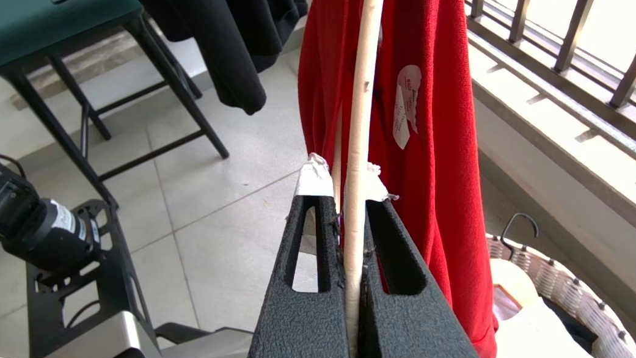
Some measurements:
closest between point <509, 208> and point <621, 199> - Point <621, 199>.
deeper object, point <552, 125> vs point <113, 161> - Point <113, 161>.
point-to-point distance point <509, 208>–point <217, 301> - 787 mm.
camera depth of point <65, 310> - 558 mm.
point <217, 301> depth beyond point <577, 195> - 237 mm.
